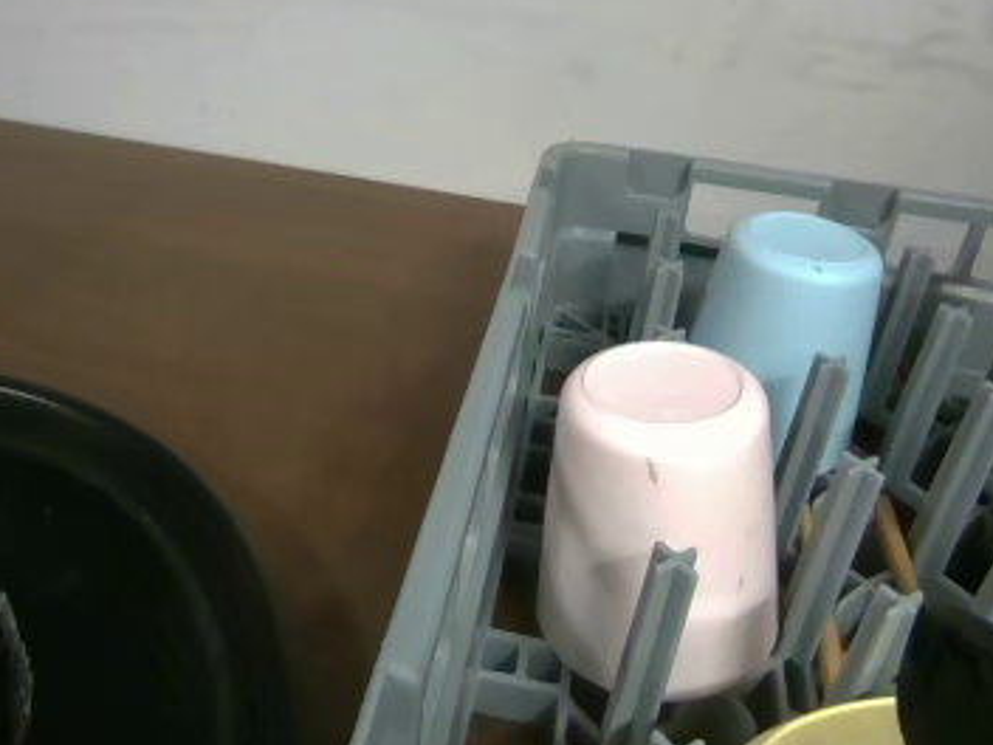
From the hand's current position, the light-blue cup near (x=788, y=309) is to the right.
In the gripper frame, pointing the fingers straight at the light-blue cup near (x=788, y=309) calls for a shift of 12 cm to the right and 7 cm down.
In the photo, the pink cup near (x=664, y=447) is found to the right of the gripper.
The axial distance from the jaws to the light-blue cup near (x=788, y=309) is 23 cm.
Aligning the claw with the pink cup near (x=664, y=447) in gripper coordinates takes 5 cm to the right and 6 cm down.
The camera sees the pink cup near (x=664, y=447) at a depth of 24 cm.
